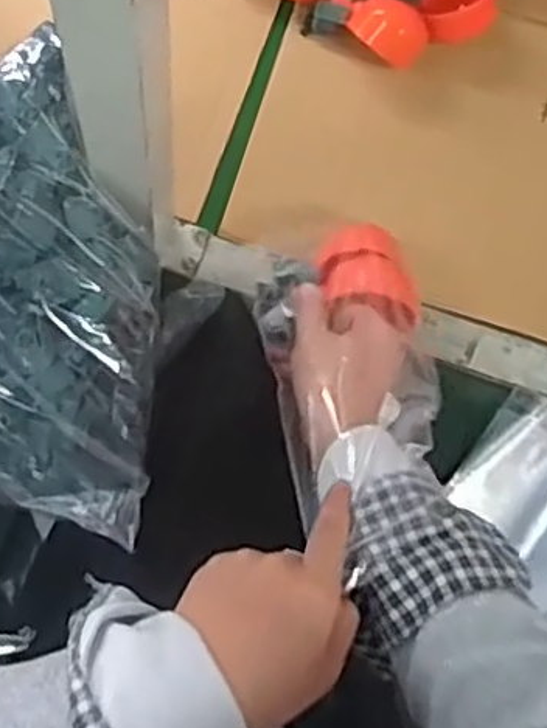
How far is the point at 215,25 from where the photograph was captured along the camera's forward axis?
732 mm

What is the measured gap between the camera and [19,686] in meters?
0.449

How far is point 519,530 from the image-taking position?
26.76 inches

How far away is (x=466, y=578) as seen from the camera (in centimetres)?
47.5

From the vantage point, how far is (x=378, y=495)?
1.666ft

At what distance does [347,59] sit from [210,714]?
50.7cm

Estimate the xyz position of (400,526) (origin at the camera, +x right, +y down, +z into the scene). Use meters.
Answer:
(0.061, 0.078, 0.498)

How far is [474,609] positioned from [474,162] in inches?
15.52

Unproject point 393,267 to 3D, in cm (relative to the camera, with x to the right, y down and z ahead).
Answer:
(8.0, -6.9, 63.1)

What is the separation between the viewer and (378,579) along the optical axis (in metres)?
0.489

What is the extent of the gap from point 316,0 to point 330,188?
163mm

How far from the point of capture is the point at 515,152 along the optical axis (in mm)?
745

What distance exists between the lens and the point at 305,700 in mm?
458

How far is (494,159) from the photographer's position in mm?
742

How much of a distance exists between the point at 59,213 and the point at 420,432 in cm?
25.0

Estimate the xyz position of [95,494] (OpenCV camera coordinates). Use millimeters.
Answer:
(-101, 70, 516)
